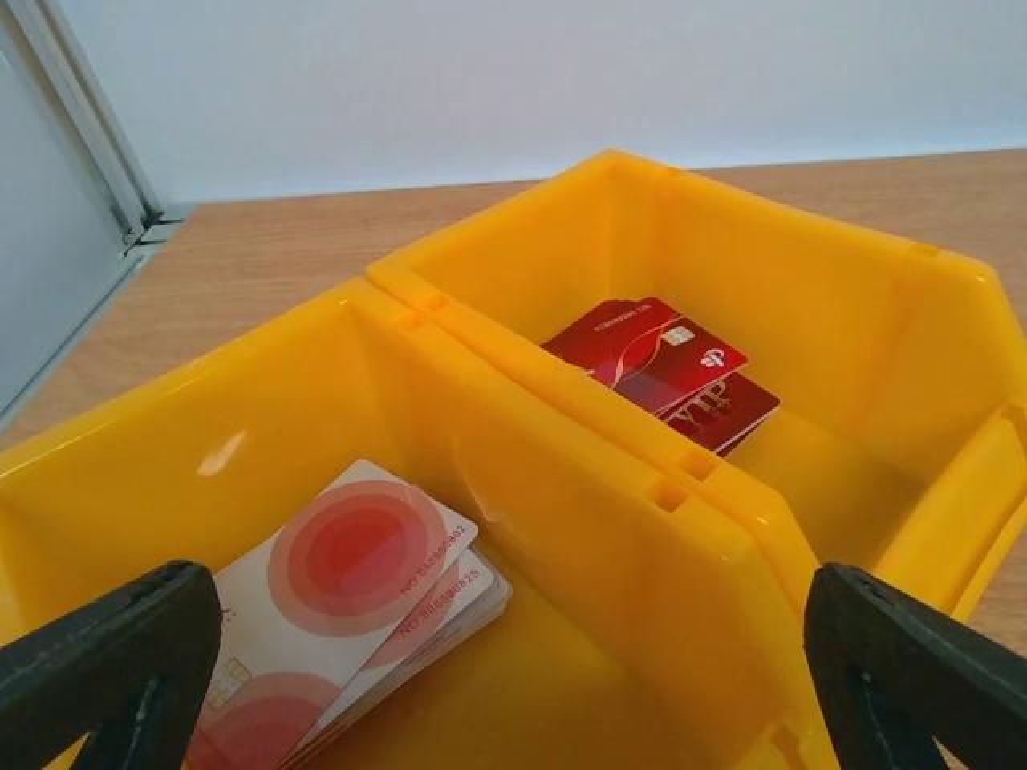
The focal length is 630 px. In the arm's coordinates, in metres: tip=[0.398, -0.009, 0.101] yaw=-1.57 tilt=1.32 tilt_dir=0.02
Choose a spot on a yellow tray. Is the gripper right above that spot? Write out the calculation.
Yellow tray: pixel (886, 469)
Spot straight below the gripper: below the picture
Error right in the picture ≈ 0.120 m
Error up in the picture ≈ 0.094 m
Picture right, in the arm's axes = (cos(yaw), sin(yaw)) = (cos(-1.57), sin(-1.57)) = (0.001, -1.000)
Picture up, in the arm's axes = (-sin(yaw), cos(yaw)) = (1.000, 0.001)
Move = error right × picture right + error up × picture up = 0.120 × (0.001, -1.000) + 0.094 × (1.000, 0.001) = (0.094, -0.120) m
New position = tip + move = (0.398, -0.009) + (0.094, -0.120) = (0.492, -0.129) m
Distance to move = √(0.094² + (-0.120)²) = 0.152 m
Lined up (within 0.02 m)? 0.152 ≥ 0.02, so no
